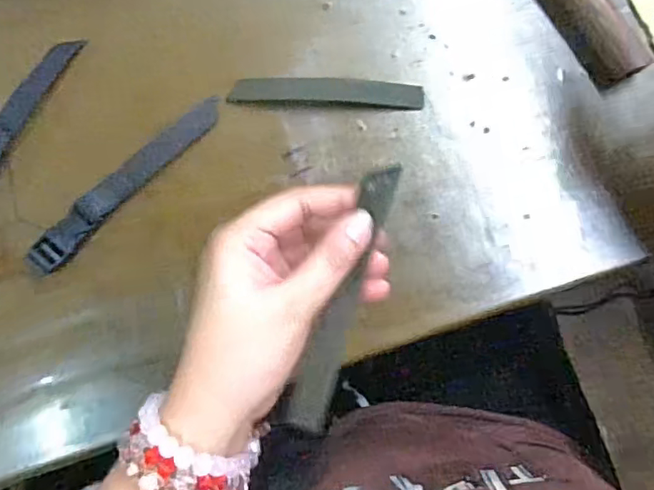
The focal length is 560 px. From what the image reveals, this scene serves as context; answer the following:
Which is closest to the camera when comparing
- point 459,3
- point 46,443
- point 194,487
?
point 194,487

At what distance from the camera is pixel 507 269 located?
14.25 inches

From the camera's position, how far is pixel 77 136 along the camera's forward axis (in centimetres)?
35.4

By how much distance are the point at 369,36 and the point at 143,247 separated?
209 millimetres

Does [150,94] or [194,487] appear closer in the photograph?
[194,487]

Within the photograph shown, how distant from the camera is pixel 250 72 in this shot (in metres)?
0.375

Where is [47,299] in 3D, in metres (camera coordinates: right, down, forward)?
(-0.172, 0.033, 0.345)

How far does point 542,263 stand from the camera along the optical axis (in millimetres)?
362

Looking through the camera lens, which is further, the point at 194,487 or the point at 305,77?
the point at 305,77

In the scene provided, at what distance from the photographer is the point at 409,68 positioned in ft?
1.242

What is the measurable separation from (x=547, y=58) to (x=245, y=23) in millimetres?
210

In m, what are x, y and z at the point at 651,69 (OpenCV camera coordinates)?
(0.228, -0.124, 0.389)

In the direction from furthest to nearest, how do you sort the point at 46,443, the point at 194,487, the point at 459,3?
the point at 459,3, the point at 46,443, the point at 194,487

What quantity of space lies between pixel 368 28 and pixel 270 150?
11.3 cm

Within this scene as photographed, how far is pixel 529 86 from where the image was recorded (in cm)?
37.8

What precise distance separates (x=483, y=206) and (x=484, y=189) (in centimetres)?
1.2

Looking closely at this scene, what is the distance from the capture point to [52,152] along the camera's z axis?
1.155 ft

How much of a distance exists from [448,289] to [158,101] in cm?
22.5

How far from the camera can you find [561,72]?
38.0 centimetres

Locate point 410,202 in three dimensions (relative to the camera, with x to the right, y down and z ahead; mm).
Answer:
(55, -28, 365)

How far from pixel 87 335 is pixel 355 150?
205 mm

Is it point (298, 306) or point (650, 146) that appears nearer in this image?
point (298, 306)

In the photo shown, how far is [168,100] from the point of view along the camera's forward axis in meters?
0.366
